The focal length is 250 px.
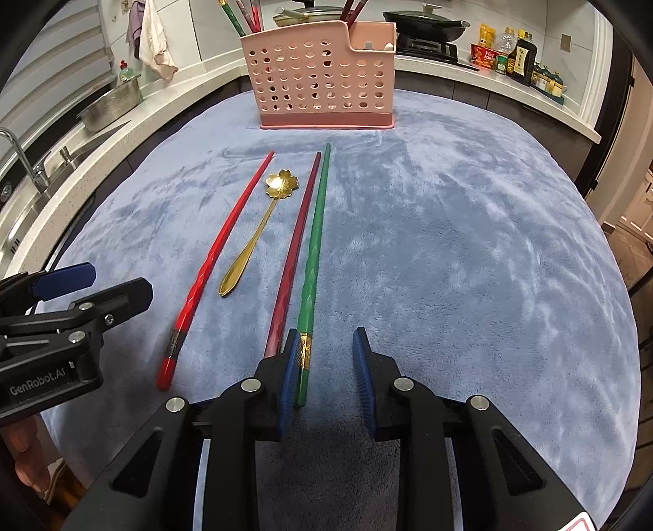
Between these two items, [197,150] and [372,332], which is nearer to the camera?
[372,332]

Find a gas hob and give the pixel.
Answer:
[427, 49]

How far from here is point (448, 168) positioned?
8.09 inches

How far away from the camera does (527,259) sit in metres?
0.147

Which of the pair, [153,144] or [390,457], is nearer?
[390,457]

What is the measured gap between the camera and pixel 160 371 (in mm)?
122

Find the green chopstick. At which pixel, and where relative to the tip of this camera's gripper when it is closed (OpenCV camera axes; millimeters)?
(316, 241), offset (-9, -59, 41)

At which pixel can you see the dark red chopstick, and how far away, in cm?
(295, 235), 17.6 cm

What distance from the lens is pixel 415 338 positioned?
12.8 cm

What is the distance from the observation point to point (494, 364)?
11.2cm

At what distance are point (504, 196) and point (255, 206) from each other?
8.70 inches

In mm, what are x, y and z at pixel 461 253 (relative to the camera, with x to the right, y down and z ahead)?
(91, -15, 155)

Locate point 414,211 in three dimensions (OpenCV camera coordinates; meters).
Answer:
(0.065, -0.047, 0.178)

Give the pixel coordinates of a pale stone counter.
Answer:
(482,77)

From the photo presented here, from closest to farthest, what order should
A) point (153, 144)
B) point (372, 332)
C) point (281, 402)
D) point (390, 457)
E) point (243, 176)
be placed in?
point (281, 402), point (390, 457), point (372, 332), point (243, 176), point (153, 144)

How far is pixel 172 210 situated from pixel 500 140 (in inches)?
16.04

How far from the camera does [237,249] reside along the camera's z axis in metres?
0.174

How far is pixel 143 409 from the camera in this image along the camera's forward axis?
0.364ft

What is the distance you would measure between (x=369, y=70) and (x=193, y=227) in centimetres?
24.8

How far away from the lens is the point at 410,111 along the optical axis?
0.301 m

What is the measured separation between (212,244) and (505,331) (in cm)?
21.1
